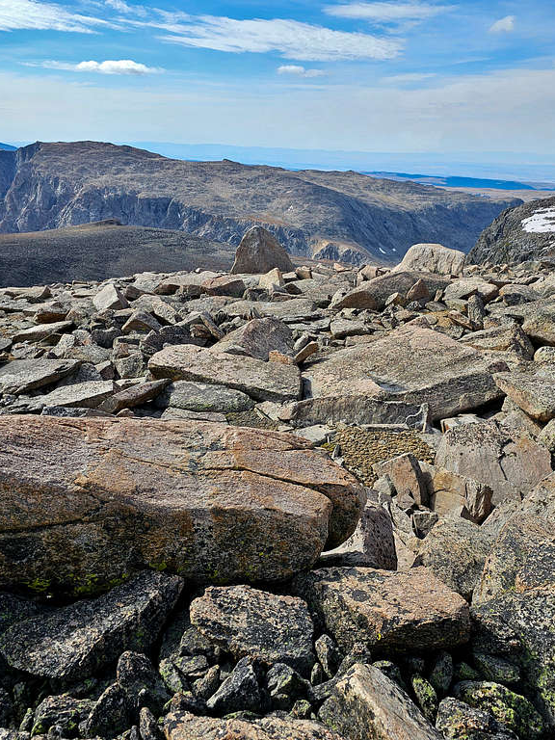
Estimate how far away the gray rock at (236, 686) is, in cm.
267.4
